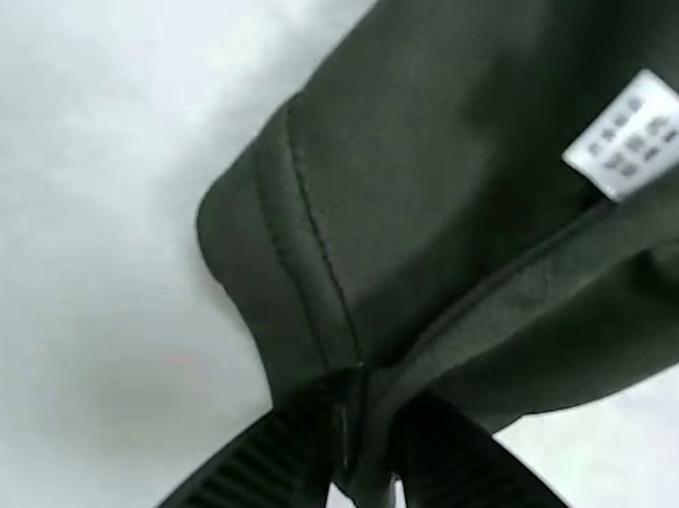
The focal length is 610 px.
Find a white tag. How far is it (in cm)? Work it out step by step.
Position in the image: (638, 136)
Opposite edges: (605, 110), (667, 169)
Apparent size = sqrt((667 - 605)^2 + (169 - 110)^2) = 86 px
Actual size: about 1.5 cm
Depth = focal length * actual size / apparent size = 610 * 1.5 / 86 = 10.6 cm
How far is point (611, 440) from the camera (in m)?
0.132
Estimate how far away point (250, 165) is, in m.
0.104
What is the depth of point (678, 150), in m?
0.101
